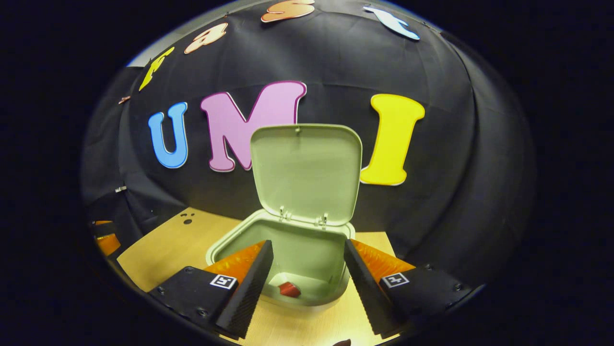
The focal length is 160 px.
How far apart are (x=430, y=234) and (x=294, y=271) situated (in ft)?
1.99

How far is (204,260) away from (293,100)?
0.69 meters

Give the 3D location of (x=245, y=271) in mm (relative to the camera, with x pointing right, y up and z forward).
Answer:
(-43, -74, 82)

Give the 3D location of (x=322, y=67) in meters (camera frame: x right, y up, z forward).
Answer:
(0.039, 0.325, 0.298)

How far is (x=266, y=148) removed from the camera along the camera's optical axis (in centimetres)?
25.7

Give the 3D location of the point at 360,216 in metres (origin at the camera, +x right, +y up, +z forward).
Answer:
(0.199, -0.163, 0.532)

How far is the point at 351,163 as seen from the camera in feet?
0.73

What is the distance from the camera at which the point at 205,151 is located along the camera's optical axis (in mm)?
462

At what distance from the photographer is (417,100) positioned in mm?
289

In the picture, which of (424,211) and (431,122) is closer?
(431,122)

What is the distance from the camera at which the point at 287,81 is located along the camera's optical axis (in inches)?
12.88

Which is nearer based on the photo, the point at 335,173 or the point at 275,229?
the point at 335,173

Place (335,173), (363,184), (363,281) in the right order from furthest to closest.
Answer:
1. (363,184)
2. (335,173)
3. (363,281)

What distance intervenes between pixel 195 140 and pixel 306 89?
43.7cm

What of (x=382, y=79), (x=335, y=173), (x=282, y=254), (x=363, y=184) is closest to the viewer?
(x=335, y=173)

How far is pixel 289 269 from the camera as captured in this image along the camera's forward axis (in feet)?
1.31

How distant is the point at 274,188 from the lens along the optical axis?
0.29 m

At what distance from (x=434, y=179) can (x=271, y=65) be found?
0.66m

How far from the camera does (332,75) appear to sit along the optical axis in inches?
12.02

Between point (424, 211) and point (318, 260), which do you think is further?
point (424, 211)

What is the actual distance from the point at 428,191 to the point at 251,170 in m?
0.63

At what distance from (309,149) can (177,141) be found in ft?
1.84

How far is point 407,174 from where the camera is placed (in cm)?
41.2
